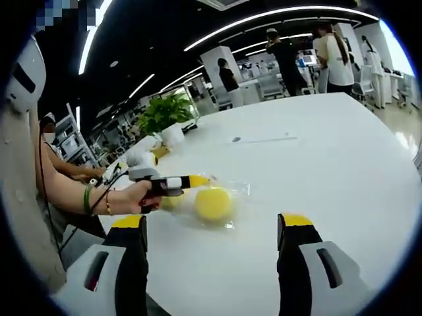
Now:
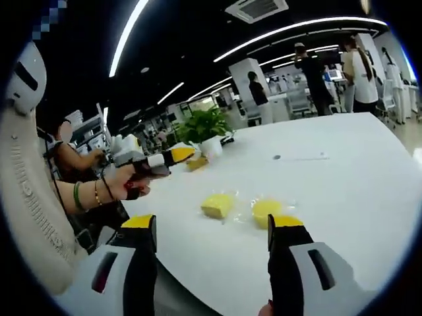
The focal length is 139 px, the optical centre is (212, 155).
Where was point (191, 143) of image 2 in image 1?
[154, 134]
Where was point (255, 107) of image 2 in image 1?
[225, 94]
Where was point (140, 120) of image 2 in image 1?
[112, 116]
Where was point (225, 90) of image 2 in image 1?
[198, 79]
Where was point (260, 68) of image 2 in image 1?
[233, 55]
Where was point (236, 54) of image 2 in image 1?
[207, 42]
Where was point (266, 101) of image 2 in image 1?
[237, 87]
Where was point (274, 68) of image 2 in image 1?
[247, 56]
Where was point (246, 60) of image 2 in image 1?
[217, 48]
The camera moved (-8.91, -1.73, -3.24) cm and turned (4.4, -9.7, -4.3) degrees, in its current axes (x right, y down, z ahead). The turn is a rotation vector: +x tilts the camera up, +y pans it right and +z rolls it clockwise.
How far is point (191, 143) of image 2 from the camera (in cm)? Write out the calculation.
Match in image 1: (154, 134)
Lens distortion: small
Corrected for the turn = (154, 134) rotated by (-4.4, 9.7, 4.3) degrees = (182, 142)
Disparity in x = 182 − 191 = -9 px, too small to triangulate
Depth ≈ 105.6 cm
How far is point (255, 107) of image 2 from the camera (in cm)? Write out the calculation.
Match in image 1: (225, 94)
Lens distortion: too large to triangulate
Depth ≈ 331.0 cm
